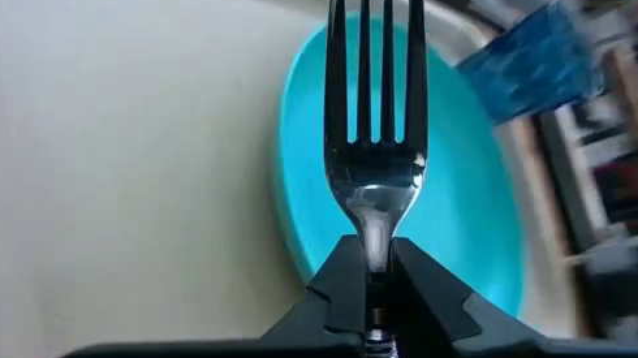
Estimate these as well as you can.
depth to the spot at (x=5, y=306) (cm) = 14.9
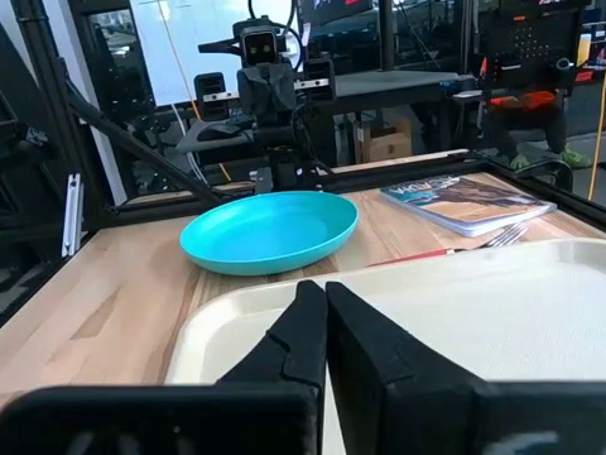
depth to the spot at (x=592, y=109) (cm) = 301.5
